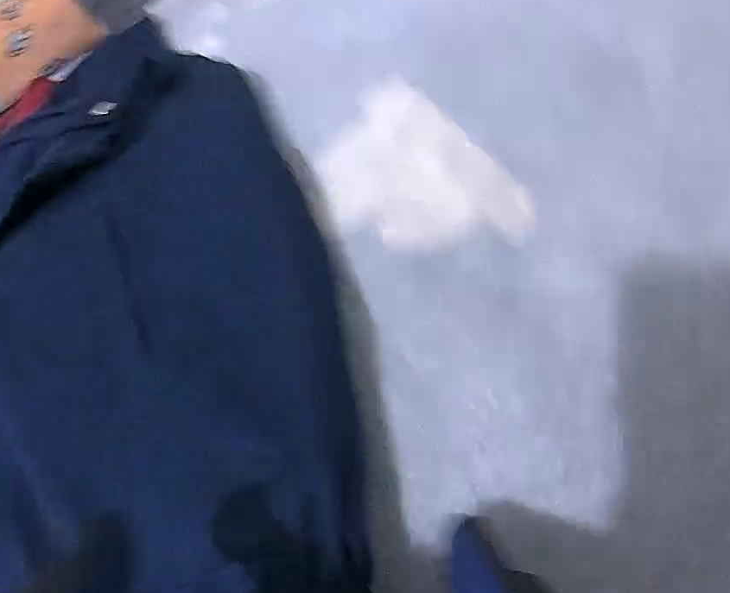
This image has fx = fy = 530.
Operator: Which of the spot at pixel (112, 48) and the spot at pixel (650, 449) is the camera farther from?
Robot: the spot at pixel (112, 48)
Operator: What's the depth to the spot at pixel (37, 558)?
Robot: 16.0 centimetres
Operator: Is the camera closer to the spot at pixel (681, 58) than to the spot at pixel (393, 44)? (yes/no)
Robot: yes
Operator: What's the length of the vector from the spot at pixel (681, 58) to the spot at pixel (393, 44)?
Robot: 14.0 centimetres
